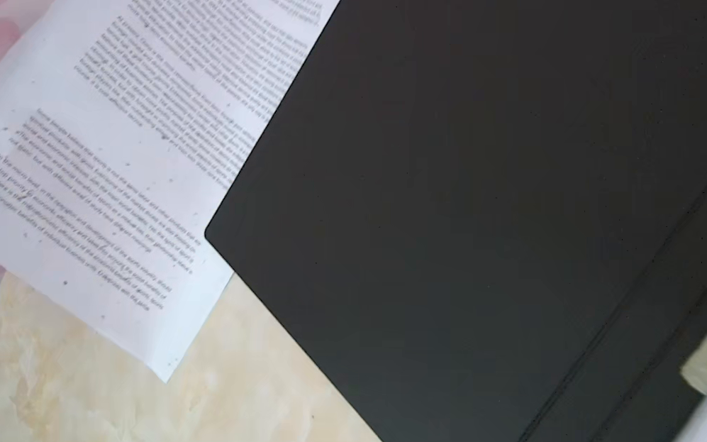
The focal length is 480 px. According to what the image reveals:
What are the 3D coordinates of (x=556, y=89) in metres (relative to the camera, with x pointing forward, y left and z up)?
(0.240, -0.096, 0.059)

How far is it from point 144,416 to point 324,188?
0.204 m

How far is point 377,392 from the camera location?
0.245m

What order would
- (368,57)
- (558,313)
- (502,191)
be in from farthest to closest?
1. (368,57)
2. (502,191)
3. (558,313)

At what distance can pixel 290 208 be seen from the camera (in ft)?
1.003

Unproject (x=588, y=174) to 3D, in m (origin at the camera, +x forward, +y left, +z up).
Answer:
(0.223, -0.103, 0.019)

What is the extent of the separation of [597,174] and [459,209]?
0.061 metres

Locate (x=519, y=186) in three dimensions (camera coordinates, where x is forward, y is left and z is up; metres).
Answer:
(0.237, -0.078, 0.015)

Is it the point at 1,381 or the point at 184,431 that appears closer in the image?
the point at 184,431

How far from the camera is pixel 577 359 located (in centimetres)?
20.6

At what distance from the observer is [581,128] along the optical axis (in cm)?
23.0

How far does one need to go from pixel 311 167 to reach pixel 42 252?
184 mm

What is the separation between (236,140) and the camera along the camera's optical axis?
349mm

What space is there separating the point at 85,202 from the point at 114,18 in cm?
12.3

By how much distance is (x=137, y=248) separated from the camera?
1.062 ft

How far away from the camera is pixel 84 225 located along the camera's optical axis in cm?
30.8

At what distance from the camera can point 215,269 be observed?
32.8 centimetres

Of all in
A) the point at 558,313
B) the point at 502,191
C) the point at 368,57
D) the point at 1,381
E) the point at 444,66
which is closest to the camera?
the point at 558,313

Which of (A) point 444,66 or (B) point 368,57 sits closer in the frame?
(A) point 444,66

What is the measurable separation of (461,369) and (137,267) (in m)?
0.227

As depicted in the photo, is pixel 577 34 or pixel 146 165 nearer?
pixel 577 34

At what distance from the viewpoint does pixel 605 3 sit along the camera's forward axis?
0.239 meters

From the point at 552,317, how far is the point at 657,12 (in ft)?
0.443
